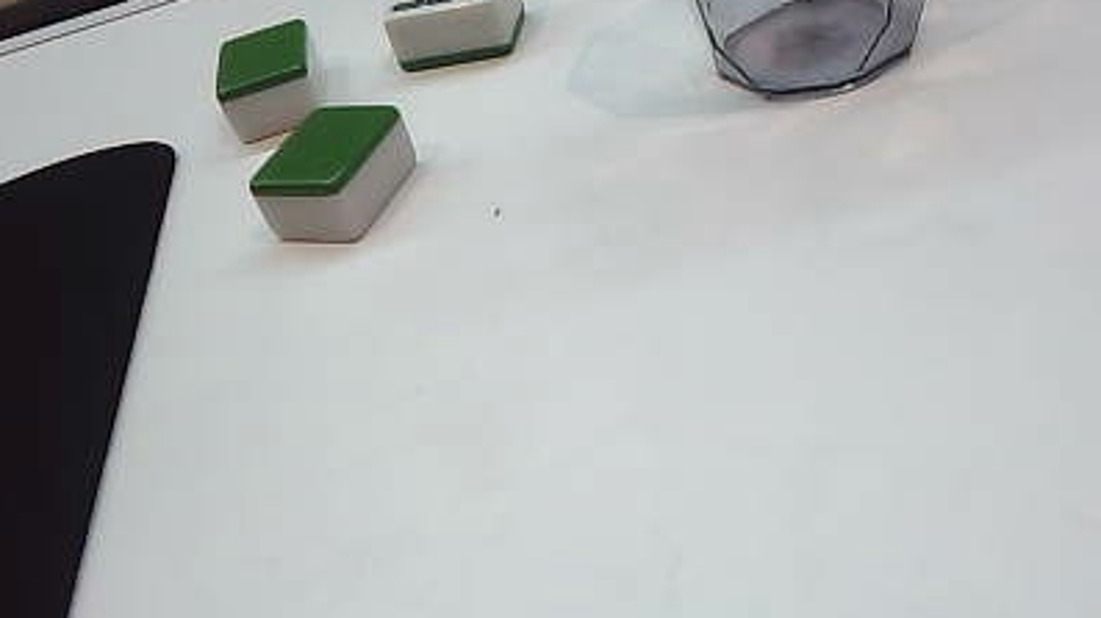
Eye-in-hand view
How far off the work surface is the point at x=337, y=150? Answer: 0.8 inches
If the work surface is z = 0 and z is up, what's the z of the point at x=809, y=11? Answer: 1.0 inches
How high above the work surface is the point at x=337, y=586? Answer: 0.0 inches
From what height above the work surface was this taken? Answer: 7.7 inches
